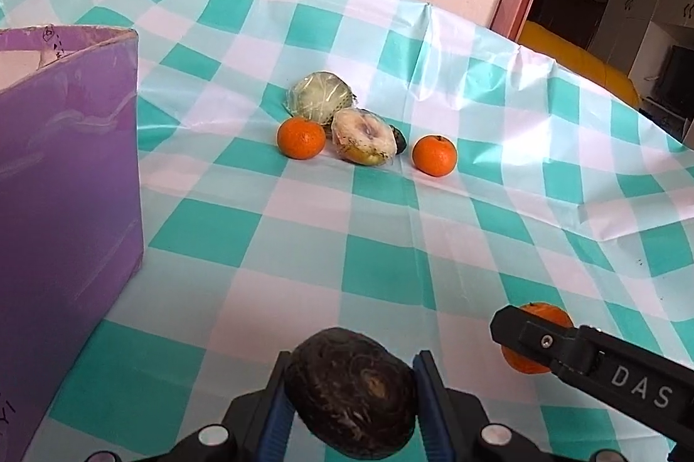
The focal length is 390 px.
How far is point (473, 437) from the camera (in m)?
0.080
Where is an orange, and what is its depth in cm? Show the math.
Pixel: (433, 154)
Edge pixels: (411, 156), (457, 156)
Size in pixels = 457 - 411 = 46 px
Actual size: about 4.5 cm
Distance from the camera = focal length * actual size / size in pixels = 390 * 4.5 / 46 = 38.2 cm
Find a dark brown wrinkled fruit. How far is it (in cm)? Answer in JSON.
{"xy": [350, 388], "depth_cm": 10.1}
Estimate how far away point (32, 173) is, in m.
0.078
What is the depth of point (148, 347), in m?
0.150
